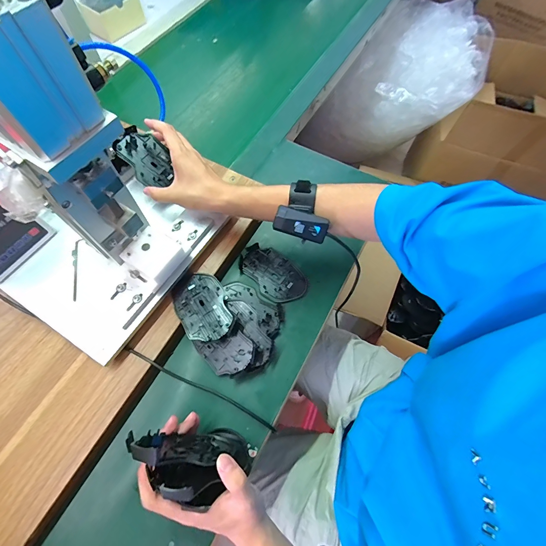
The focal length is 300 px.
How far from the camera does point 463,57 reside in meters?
1.076

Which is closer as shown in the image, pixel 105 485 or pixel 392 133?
pixel 105 485

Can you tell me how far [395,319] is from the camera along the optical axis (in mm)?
928

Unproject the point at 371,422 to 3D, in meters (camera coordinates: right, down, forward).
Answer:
(0.162, 0.245, 0.497)

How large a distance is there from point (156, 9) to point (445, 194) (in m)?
0.967

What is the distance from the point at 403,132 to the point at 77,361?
1296 mm

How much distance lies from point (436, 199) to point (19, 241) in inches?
21.66

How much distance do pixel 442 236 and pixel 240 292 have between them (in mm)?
290

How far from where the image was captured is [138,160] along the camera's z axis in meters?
0.467

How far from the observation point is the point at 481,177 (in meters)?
1.349

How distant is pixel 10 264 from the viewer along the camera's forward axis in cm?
42.6

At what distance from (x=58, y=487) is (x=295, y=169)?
1.984 feet

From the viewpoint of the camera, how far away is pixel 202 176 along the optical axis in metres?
0.425

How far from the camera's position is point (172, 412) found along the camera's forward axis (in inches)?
16.03

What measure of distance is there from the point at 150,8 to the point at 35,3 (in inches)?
36.21

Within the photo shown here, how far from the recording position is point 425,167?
144.7 cm

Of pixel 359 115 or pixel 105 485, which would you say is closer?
pixel 105 485

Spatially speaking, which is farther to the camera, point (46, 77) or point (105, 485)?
point (105, 485)

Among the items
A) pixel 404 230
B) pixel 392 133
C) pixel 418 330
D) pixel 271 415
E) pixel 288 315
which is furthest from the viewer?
pixel 392 133

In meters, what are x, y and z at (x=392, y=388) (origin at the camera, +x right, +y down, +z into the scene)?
(0.212, 0.205, 0.536)

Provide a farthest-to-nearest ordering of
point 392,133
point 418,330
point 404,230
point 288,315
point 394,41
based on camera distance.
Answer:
point 392,133 > point 394,41 > point 418,330 > point 288,315 > point 404,230

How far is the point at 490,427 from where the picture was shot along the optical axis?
9.48 inches

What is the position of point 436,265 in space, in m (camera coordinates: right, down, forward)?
(0.189, -0.008, 0.349)
